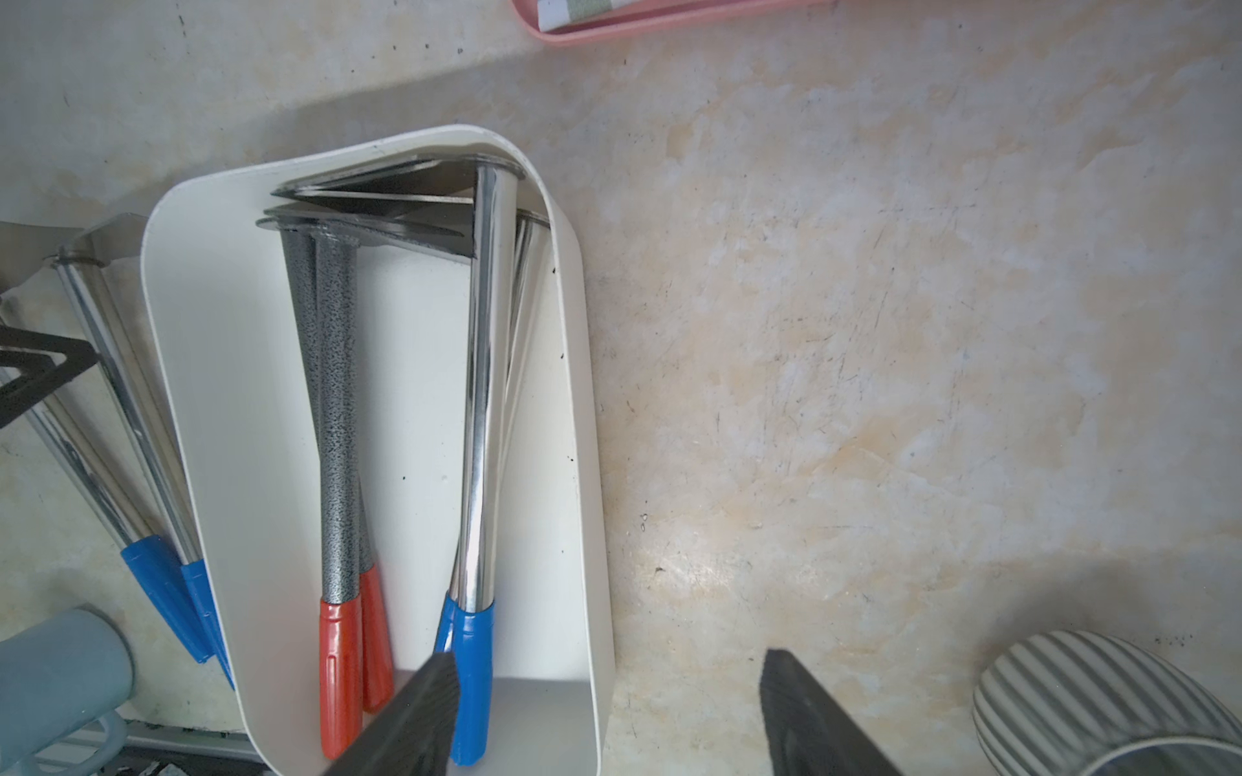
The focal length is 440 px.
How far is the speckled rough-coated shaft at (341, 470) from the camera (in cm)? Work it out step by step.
True size ≈ 22.4 cm
Edges: (336, 234), (344, 602)
Apparent size = √((344 - 336)² + (602 - 234)²) = 368 px
Depth = focal length · true size / apparent size = 440 · 22.4 / 368 = 26.8 cm
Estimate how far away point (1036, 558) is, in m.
0.251
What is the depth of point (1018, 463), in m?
0.245
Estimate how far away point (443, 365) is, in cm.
30.0
